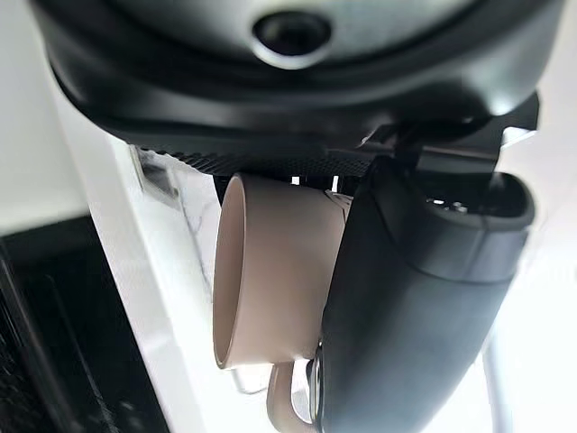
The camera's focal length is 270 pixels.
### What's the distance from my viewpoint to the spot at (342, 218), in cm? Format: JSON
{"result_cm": 11.2}

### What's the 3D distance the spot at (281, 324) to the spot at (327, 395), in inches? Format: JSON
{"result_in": 1.1}

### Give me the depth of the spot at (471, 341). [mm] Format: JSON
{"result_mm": 62}

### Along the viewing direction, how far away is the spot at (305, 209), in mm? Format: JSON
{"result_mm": 109}

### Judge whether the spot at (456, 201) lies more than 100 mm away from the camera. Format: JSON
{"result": false}

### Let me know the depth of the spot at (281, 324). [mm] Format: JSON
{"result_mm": 97}

